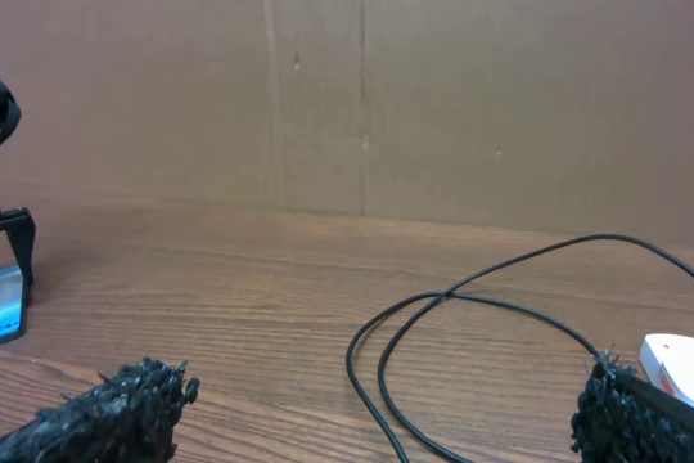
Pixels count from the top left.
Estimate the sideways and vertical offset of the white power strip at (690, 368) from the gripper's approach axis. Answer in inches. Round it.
Aligning the claw with the white power strip at (690, 368) in gripper coordinates takes 8 in to the right and 5 in down.
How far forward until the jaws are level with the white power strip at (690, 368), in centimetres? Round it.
It's 15 cm.
